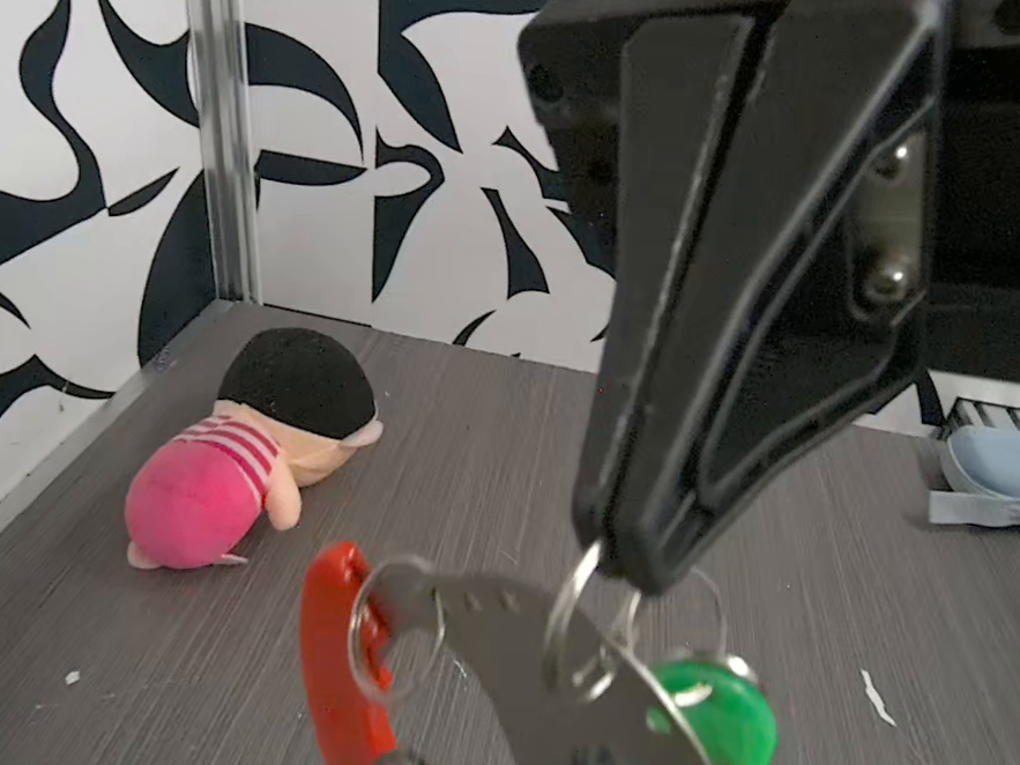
Is the pink plush toy small enough across to fit a 12 cm opening?
1. No
2. Yes
Answer: 2.
what is distance of the pink plush toy to the camera
1. 52.0 cm
2. 6.4 cm
3. 12.9 cm
4. 25.9 cm
Answer: 1.
